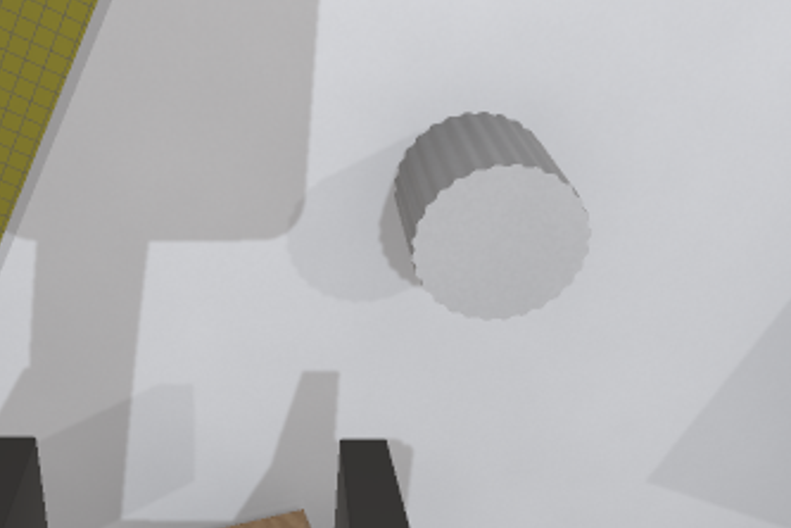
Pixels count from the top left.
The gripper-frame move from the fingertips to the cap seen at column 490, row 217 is 0.04 m right, 0.04 m up and 0.01 m forward.
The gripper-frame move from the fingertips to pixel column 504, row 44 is 0.05 m right, 0.06 m up and 0.03 m forward.
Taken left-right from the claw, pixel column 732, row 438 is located 0.10 m right.
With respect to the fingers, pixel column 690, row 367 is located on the right.
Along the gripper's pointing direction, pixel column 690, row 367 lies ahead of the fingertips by 0.03 m.
